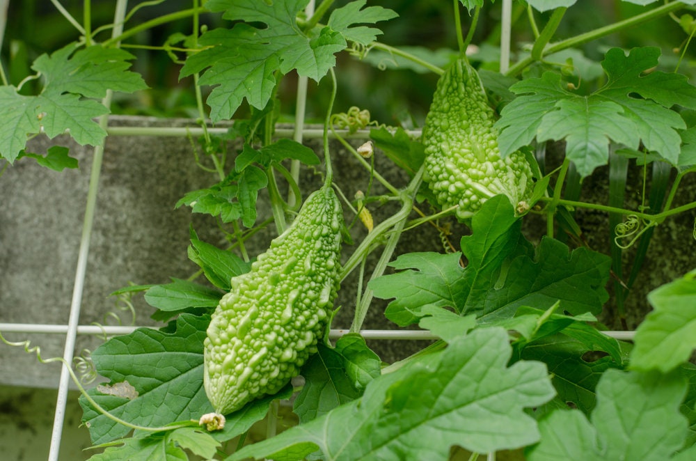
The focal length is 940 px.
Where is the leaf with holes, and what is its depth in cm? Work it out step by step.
Position in the image: (150, 378)
Endpoints: (89, 427), (209, 321)
Size in pixels = √((209 − 89)² + (427 − 321)²) = 160 px
Actual size ≈ 8.0 cm
Distance = focal length × actual size ÷ size in pixels = 940 × 8.0 ÷ 160 = 47.0 cm
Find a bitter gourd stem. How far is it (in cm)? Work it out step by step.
Position in the image: (326, 131)
Endpoints: (326, 186), (332, 67)
Size in pixels = √((332 − 326)² + (186 − 67)²) = 119 px
Actual size ≈ 6.2 cm
Distance = focal length × actual size ÷ size in pixels = 940 × 6.2 ÷ 119 = 49.0 cm
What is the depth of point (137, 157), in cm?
62.0
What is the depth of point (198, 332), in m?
0.478
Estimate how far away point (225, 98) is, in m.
0.471
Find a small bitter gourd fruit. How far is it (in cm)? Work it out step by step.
Position in the image: (276, 309)
Endpoints: (218, 411), (337, 198)
Size in pixels = √((337 − 218)² + (411 − 198)²) = 244 px
Actual size ≈ 11.8 cm
Distance = focal length × actual size ÷ size in pixels = 940 × 11.8 ÷ 244 = 45.5 cm
